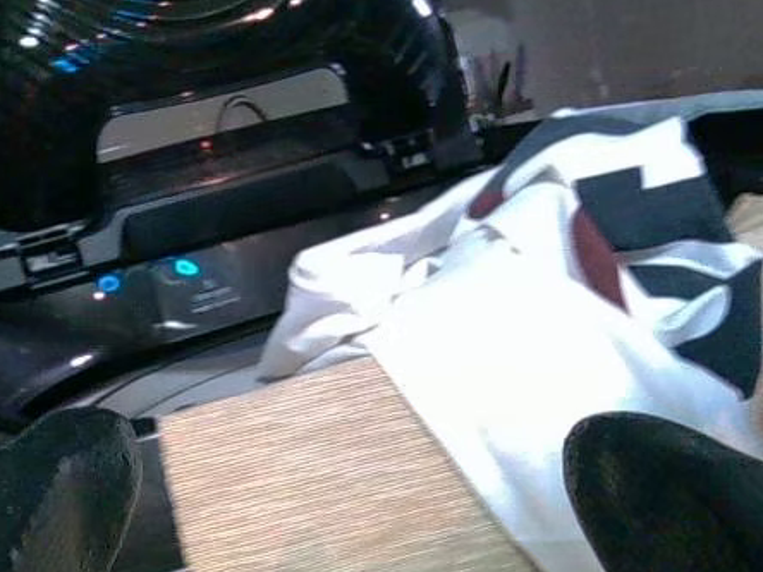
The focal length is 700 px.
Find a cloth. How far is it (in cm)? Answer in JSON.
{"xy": [499, 301], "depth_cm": 25.0}
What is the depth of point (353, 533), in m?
0.25
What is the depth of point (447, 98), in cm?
64.0
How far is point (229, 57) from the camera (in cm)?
57.5
